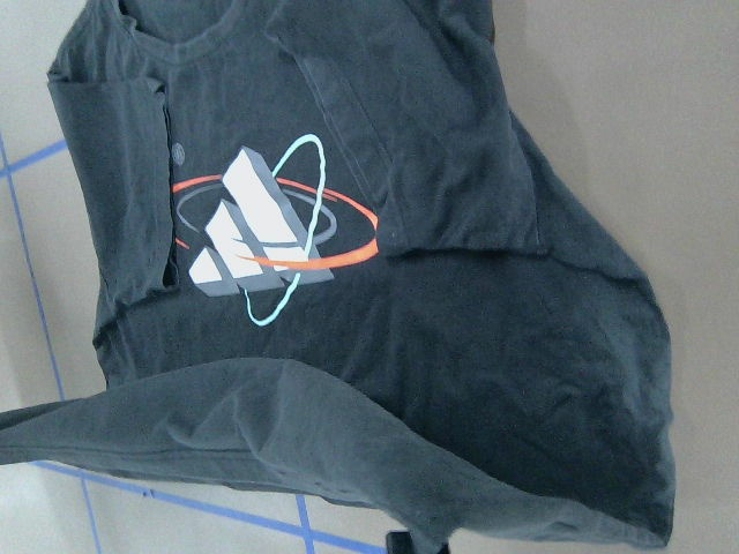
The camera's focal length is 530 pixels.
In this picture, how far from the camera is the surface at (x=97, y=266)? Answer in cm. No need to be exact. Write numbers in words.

fifty-eight centimetres

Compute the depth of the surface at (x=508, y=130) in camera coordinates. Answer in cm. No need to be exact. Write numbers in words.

thirty centimetres

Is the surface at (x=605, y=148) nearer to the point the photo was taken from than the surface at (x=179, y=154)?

yes

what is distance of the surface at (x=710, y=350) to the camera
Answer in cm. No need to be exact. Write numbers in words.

twenty-seven centimetres

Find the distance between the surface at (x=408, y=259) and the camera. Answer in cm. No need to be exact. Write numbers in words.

thirty-six centimetres

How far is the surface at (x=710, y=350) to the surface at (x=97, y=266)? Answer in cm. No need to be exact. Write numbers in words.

fifty-seven centimetres

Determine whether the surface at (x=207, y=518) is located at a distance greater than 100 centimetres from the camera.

no

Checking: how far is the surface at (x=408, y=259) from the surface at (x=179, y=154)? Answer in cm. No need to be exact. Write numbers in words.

twenty-four centimetres

